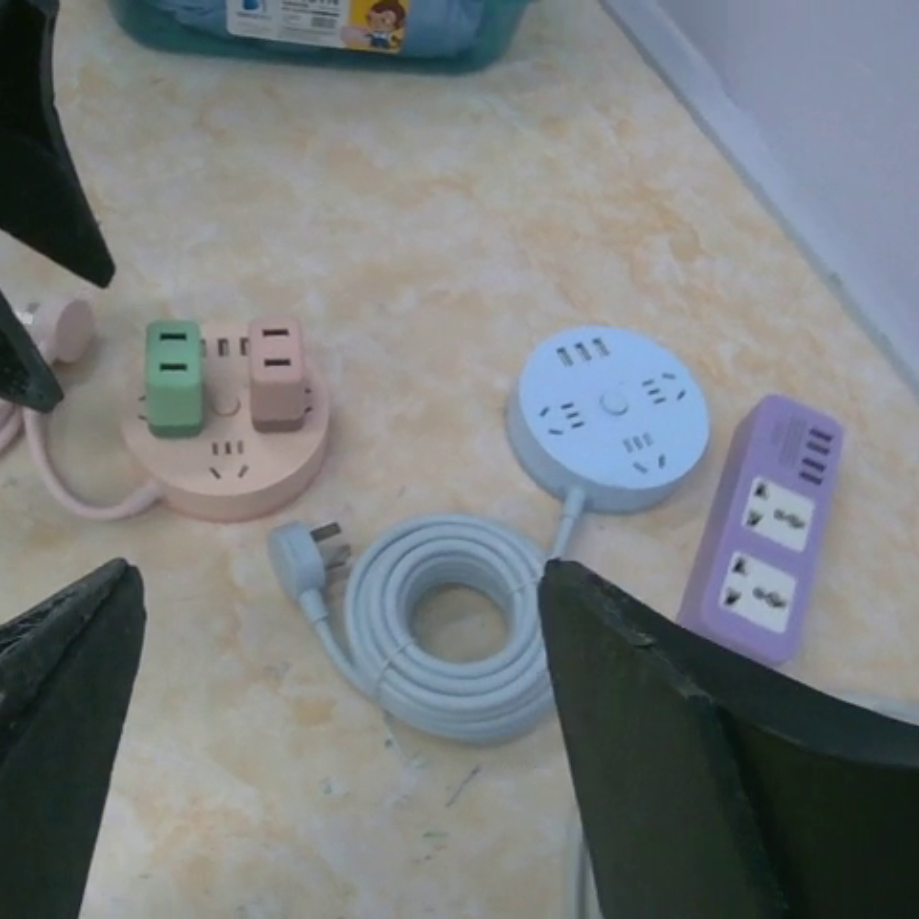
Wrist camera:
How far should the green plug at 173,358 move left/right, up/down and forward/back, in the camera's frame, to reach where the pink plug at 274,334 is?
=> 46mm to the right / 14mm up / 17mm forward
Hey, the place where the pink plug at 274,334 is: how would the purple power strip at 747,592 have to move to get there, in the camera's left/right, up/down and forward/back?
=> 234mm to the left / 127mm up / 3mm back
